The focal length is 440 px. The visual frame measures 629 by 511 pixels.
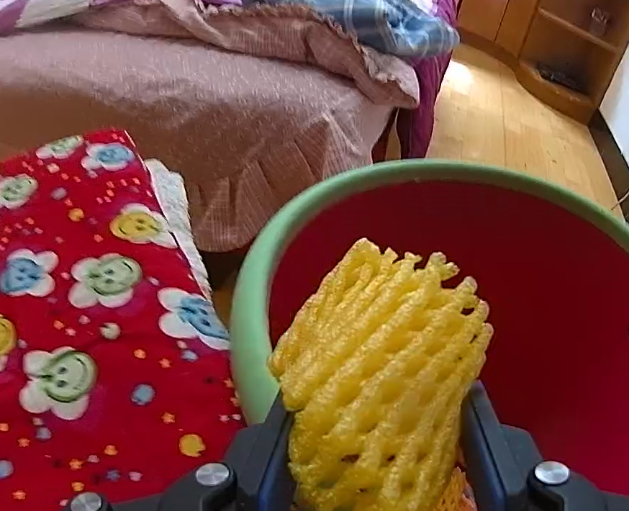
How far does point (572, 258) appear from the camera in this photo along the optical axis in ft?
0.840

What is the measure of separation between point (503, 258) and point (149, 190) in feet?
0.788

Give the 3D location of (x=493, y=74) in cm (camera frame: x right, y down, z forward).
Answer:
(94.1, -101.1, 213.9)

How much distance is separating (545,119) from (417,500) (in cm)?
214.6

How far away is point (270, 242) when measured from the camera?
194mm

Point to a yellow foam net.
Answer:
[387,378]

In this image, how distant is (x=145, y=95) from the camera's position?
2.042 ft

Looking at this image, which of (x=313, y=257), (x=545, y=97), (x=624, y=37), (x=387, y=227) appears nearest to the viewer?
(x=313, y=257)

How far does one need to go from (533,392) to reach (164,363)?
274 millimetres

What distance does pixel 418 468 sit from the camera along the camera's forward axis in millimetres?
79

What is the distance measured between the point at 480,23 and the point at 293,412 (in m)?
2.874

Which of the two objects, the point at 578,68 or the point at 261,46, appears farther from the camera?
the point at 578,68

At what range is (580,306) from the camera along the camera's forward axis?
0.259 m

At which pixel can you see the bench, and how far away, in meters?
(34, 378), 0.162 meters

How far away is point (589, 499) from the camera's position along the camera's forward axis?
5.8 centimetres

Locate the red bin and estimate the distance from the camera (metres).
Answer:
(537, 188), 0.257 metres

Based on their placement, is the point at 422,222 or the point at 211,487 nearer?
the point at 211,487

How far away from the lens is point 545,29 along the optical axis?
1.952 m

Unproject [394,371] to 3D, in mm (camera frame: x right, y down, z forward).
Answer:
(16, 24, 88)

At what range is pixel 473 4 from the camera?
230.0cm
